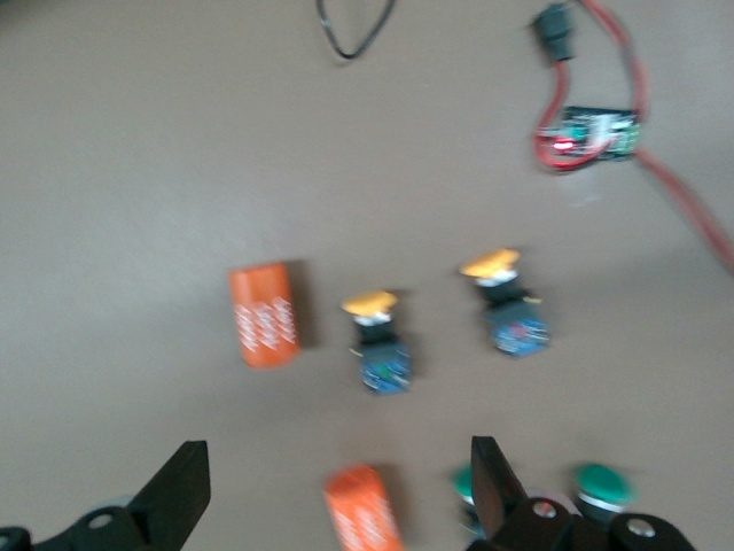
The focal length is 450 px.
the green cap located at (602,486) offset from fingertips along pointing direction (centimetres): 17.2
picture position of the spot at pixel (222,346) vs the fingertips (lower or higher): higher
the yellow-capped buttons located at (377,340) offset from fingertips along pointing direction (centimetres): 19.2
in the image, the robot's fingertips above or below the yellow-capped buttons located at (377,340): below
